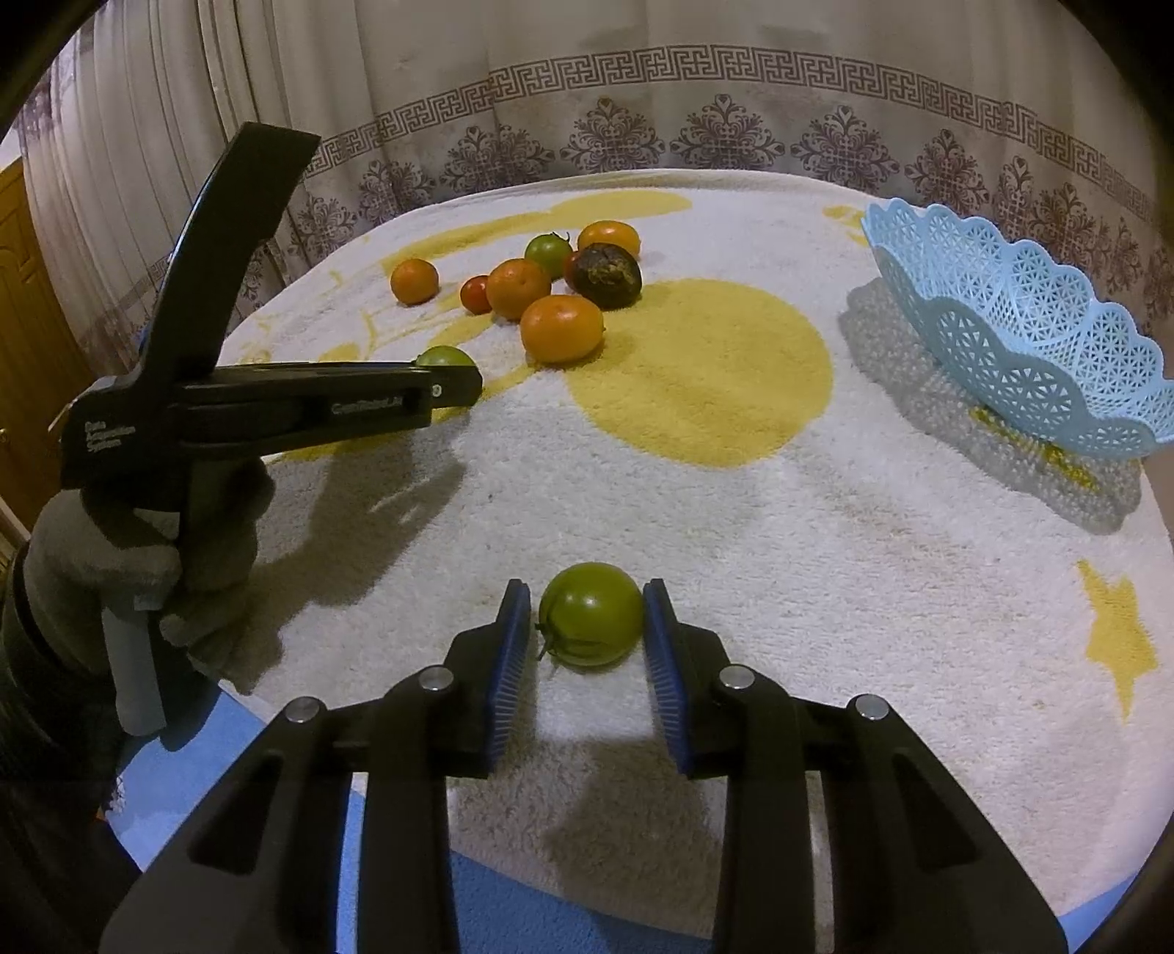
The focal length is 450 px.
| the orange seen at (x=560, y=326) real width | 4.1 cm |
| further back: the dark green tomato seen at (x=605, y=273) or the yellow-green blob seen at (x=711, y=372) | The dark green tomato |
